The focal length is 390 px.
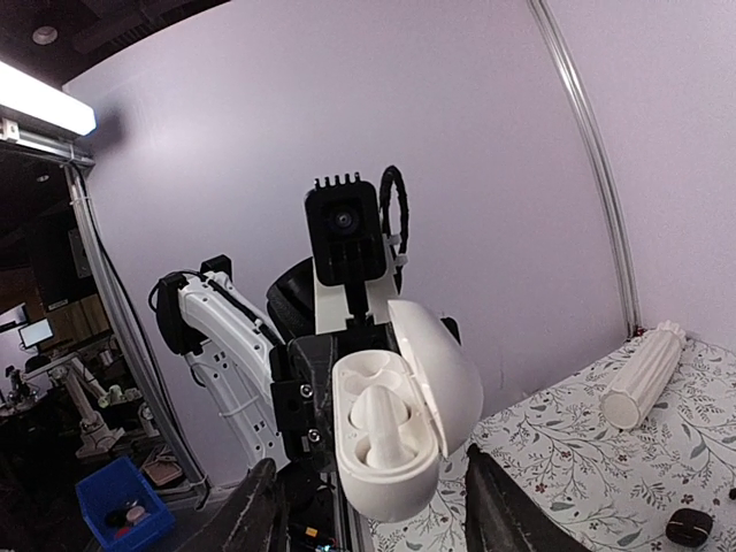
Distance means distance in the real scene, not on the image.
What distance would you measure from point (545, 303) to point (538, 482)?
39.4 centimetres

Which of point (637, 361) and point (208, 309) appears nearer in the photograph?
point (208, 309)

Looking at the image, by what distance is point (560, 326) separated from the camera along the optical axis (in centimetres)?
77.0

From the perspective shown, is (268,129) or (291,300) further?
(268,129)

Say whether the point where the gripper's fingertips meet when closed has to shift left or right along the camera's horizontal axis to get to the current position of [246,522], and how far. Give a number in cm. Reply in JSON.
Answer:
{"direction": "left", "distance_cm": 2.6}

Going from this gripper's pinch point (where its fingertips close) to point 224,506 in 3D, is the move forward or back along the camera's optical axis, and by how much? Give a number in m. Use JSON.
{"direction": "back", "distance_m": 0.025}

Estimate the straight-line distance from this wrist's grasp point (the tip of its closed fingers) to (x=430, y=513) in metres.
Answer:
0.502

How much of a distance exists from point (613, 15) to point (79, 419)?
1.798m

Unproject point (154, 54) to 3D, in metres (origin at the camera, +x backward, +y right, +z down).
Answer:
(-0.608, -0.421, -0.429)

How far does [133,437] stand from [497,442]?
1124 mm

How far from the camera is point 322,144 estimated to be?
0.672m

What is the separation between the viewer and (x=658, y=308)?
27.28 inches

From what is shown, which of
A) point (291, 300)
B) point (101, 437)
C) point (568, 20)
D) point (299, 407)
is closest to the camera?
point (299, 407)

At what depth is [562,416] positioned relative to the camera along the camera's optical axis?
0.589 m

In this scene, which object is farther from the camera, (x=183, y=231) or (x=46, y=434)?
(x=46, y=434)

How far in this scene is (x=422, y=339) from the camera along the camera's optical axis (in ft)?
0.327

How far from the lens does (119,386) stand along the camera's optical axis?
3.378 feet

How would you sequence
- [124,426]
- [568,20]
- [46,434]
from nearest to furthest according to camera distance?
[568,20], [124,426], [46,434]

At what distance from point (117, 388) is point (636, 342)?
1421 mm

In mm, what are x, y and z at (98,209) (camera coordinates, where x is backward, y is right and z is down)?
(-629, -524, -123)

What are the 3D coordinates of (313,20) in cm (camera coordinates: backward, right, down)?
(-64.1, -10.8, -48.6)

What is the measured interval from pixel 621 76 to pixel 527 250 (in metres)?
0.404

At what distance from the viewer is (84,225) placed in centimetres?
60.9

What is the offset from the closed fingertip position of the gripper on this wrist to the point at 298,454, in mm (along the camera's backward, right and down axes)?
(-87, -37, 38)

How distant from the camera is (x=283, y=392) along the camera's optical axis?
0.606 ft

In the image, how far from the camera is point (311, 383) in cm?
13.9

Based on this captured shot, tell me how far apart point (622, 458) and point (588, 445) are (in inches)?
2.59
